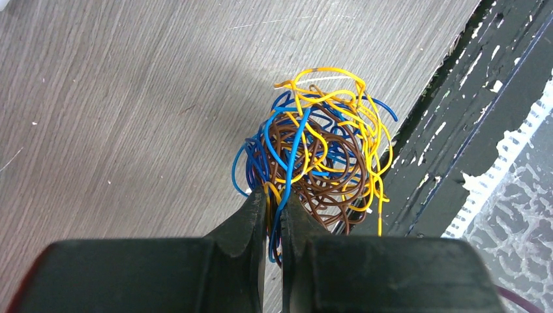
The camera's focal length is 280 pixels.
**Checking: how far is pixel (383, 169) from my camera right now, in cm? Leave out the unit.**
27.9

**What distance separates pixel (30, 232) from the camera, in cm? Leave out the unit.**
25.2

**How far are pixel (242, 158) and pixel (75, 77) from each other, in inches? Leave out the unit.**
5.9

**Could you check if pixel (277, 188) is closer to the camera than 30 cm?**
yes

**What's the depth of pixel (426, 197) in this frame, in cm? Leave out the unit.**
30.2

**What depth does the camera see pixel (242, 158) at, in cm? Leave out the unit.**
26.2

